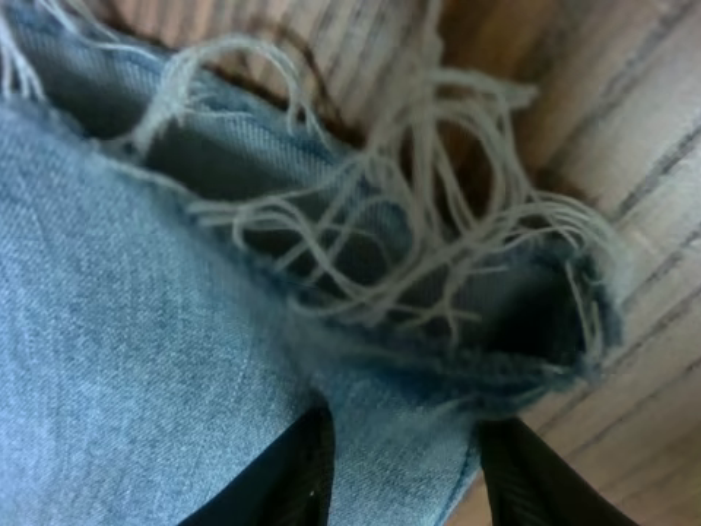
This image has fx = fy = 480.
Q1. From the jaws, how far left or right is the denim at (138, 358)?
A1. 5.3 centimetres left

